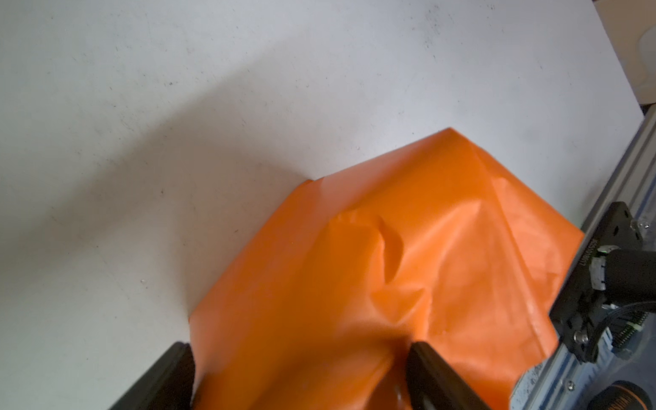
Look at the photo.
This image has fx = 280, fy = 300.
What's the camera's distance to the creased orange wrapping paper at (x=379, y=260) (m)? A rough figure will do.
0.09 meters.

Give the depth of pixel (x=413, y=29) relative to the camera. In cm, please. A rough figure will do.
28 centimeters.

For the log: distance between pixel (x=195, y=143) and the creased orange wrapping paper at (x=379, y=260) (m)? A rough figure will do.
0.15 meters.

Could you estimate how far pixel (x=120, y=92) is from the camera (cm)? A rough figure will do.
17 centimeters.

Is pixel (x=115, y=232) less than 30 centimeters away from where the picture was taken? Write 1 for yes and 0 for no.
1

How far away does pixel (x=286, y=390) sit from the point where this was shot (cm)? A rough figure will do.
8 centimeters.

